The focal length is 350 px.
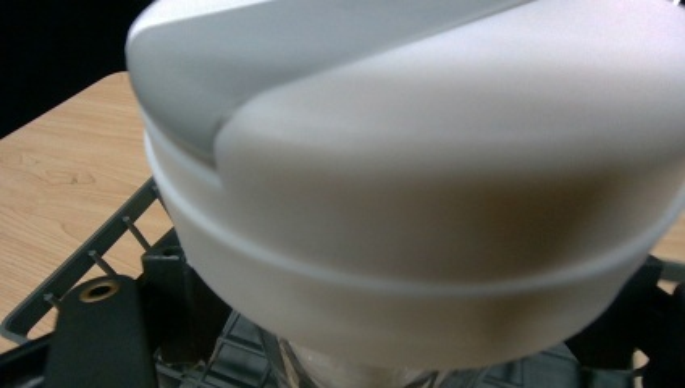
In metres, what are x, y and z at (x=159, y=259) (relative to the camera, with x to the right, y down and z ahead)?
(-0.037, 0.013, 0.072)

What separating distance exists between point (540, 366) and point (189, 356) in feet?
0.609

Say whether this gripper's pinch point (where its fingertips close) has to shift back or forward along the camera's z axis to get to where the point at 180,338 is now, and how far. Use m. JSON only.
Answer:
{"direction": "back", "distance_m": 0.037}

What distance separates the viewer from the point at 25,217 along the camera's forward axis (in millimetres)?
301

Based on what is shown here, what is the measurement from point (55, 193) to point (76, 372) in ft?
1.164

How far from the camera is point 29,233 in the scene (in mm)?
287

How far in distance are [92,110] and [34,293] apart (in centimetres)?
38.1

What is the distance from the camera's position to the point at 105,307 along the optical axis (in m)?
0.061

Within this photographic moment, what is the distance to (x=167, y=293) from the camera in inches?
2.87

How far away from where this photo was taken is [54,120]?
0.415 m

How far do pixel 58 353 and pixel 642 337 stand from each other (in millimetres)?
105

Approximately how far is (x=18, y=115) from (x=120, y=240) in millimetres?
470

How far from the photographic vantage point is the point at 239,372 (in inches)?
7.65

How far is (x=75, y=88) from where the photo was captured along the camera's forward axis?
0.585 meters

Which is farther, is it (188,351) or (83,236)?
(83,236)

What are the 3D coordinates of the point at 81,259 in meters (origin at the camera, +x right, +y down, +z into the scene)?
(-0.103, 0.026, 0.138)

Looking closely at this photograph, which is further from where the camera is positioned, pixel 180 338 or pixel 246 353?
pixel 246 353

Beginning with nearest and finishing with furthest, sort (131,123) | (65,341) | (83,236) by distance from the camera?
1. (65,341)
2. (83,236)
3. (131,123)

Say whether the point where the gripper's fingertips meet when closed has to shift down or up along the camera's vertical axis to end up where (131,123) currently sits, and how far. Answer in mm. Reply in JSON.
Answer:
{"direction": "up", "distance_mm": 87}

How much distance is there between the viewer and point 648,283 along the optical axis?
0.229ft

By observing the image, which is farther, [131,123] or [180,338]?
[131,123]

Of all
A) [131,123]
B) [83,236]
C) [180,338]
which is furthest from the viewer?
[131,123]

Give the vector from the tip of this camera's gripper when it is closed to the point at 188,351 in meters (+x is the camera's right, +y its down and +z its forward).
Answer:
(-0.042, 0.028, -0.037)

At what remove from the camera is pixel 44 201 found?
0.314 m

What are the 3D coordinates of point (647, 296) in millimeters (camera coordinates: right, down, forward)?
(62, 21, 70)

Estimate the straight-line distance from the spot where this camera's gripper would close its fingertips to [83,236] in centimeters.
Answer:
27.7
